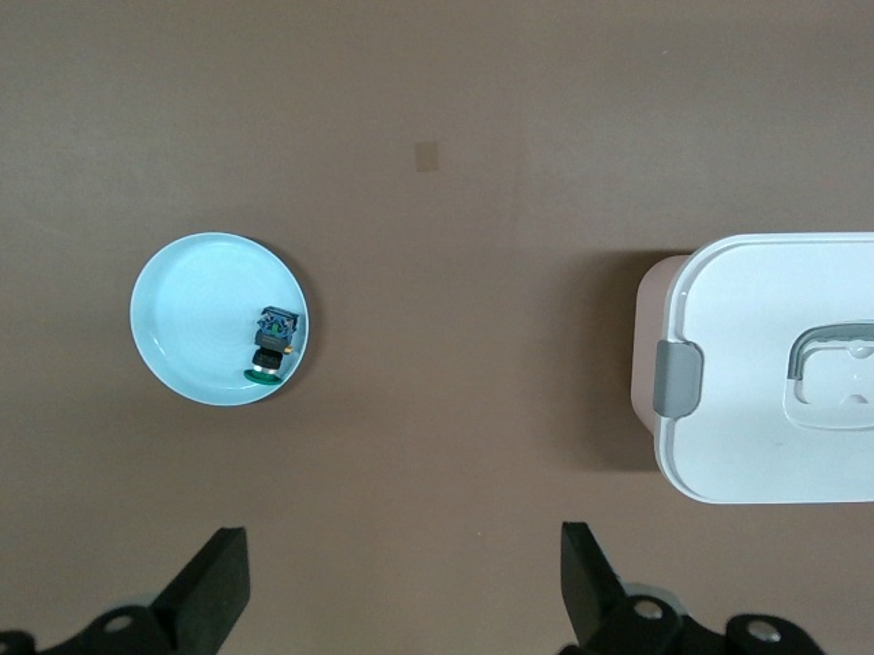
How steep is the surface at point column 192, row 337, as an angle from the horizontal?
1 deg
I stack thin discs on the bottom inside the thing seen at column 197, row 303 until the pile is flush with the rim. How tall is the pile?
13 mm
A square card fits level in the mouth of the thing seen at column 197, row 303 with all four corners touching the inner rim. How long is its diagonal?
173 mm
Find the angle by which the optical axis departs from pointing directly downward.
10 deg
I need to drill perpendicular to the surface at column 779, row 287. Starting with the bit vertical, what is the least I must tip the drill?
4 deg
